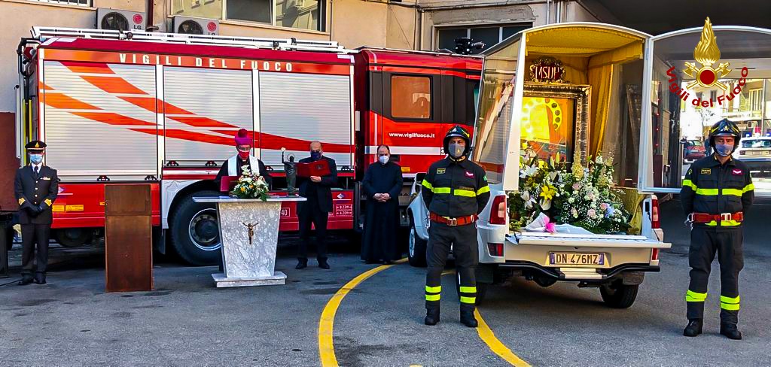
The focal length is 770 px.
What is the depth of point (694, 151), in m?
8.84
